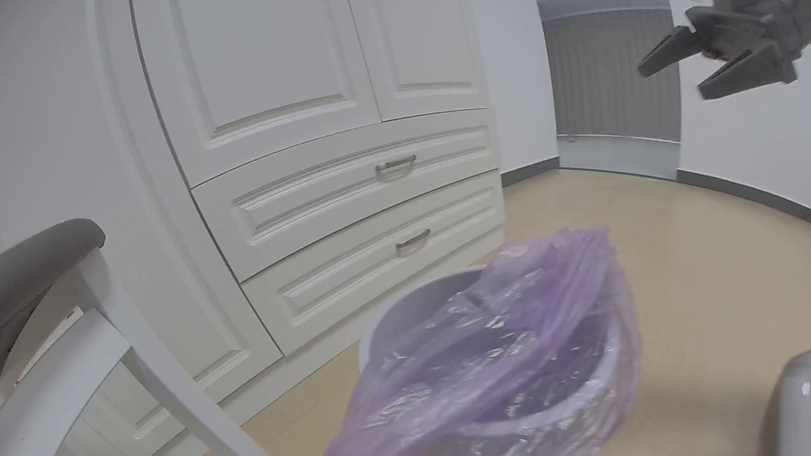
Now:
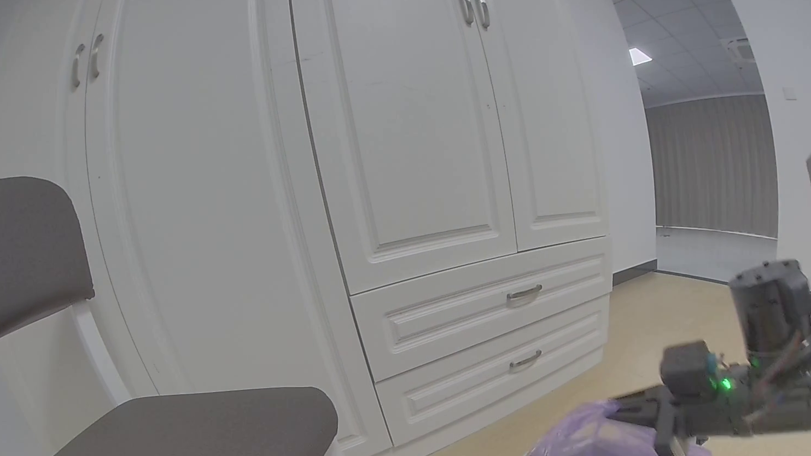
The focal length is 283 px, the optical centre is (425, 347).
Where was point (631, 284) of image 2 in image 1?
[534, 180]
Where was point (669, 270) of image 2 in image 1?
[574, 167]
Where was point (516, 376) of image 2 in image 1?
[407, 259]
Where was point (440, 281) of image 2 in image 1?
[292, 157]
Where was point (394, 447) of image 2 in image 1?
[285, 357]
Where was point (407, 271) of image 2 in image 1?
[252, 151]
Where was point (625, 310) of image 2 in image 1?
[527, 199]
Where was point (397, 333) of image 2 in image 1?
[253, 221]
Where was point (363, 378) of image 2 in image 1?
[225, 280]
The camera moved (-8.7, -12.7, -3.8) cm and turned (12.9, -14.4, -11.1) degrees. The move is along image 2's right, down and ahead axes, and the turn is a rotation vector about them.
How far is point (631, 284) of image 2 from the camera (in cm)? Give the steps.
In image 1: (534, 180)
Lens distortion: too large to triangulate
Estimated depth ≈ 168.8 cm
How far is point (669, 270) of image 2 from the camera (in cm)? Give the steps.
In image 1: (574, 167)
Lens distortion: too large to triangulate
Estimated depth ≈ 183.7 cm
